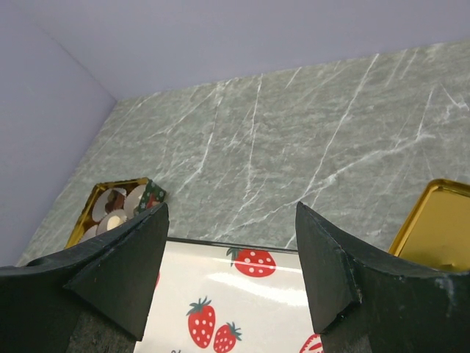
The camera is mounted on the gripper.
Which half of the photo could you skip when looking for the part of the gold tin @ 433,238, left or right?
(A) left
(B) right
A
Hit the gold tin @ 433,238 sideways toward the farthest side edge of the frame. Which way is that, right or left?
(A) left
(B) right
A
